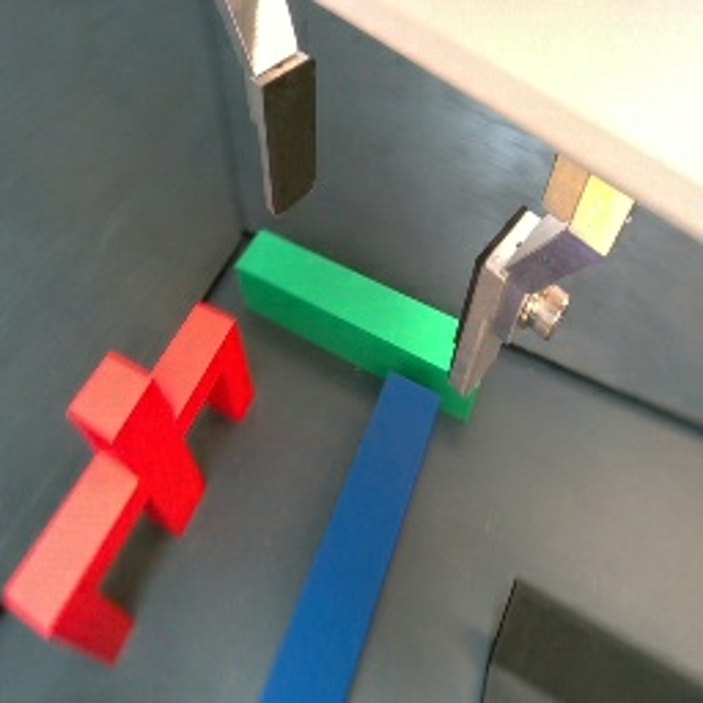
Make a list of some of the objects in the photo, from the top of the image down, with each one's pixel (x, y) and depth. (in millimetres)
green rectangular block: [383, 330], 311 mm
red block: [207, 361], 264 mm
red block: [122, 410], 210 mm
red block: [56, 586], 204 mm
blue rectangular block: [317, 660], 215 mm

